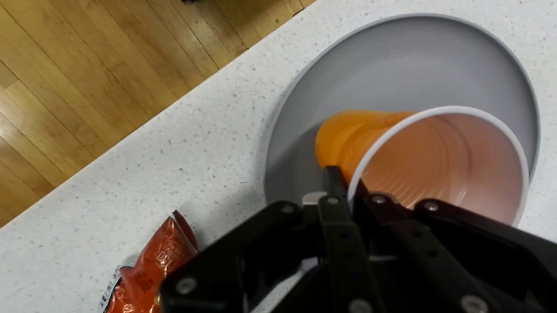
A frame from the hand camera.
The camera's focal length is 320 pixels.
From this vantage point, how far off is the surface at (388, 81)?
276 millimeters
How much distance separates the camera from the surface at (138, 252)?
287 millimeters
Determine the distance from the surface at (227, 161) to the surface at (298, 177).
64 millimeters
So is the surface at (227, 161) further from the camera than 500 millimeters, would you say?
no
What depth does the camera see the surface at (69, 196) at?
264 millimeters
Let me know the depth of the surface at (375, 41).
260 millimeters
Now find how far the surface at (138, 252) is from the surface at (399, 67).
284 millimeters
